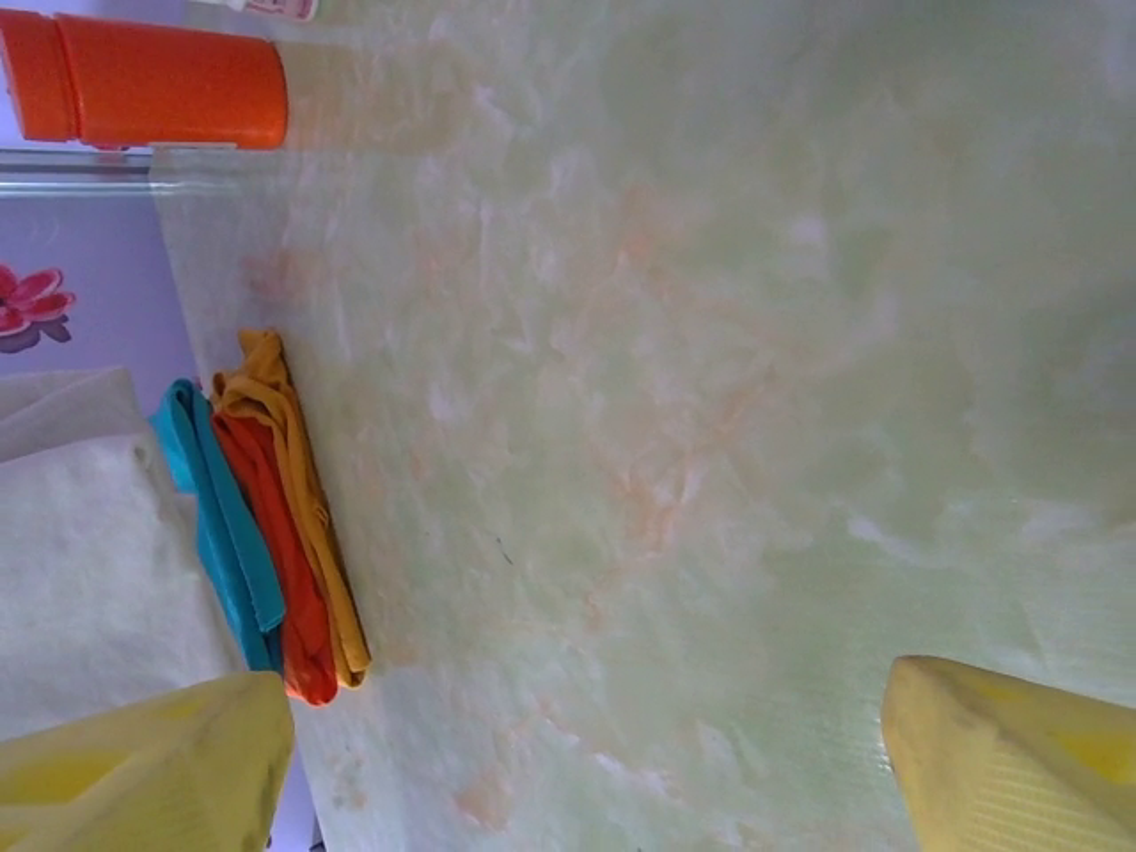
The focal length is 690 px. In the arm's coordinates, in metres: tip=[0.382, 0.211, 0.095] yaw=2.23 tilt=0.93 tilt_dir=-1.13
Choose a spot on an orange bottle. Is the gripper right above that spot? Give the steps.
Orange bottle: pixel (103, 84)
Spot straight below the gripper: (894, 538)
Gap right in the picture ≈ -0.312 m
Gap up in the picture ≈ 0.132 m
Picture right, in the arm's axes = (cos(yaw), sin(yaw)) = (cos(2.23), sin(2.23)) = (-0.612, 0.790)
Picture up, in the arm's axes = (-sin(yaw), cos(yaw)) = (-0.790, -0.612)
Move = gap right * picture right + gap up * picture up = -0.312 * (-0.612, 0.790) + 0.132 * (-0.790, -0.612) = (0.087, -0.327) m
Target = tip + move = (0.382, 0.211) + (0.087, -0.327) = (0.469, -0.116) m
Length of the move = sqrt(0.087^2 + (-0.327)^2) = 0.338 m
Lined up (within 0.02 m)? 0.338 >= 0.02, so no
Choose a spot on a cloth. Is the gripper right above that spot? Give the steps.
Cloth: pixel (231, 542)
Spot straight below the gripper: (894, 538)
Gap right in the picture ≈ -0.357 m
Gap up in the picture ≈ -0.104 m
Picture right, in the arm's axes = (cos(yaw), sin(yaw)) = (cos(2.23), sin(2.23)) = (-0.612, 0.790)
Picture up, in the arm's axes = (-sin(yaw), cos(yaw)) = (-0.790, -0.612)
Move = gap right * picture right + gap up * picture up = -0.357 * (-0.612, 0.790) + (-0.104) * (-0.790, -0.612) = (0.301, -0.218) m
Target = tip + move = (0.382, 0.211) + (0.301, -0.218) = (0.683, -0.007) m
Length of the move = sqrt(0.301^2 + (-0.218)^2) = 0.372 m
Lined up (within 0.02 m)? 0.372 >= 0.02, so no
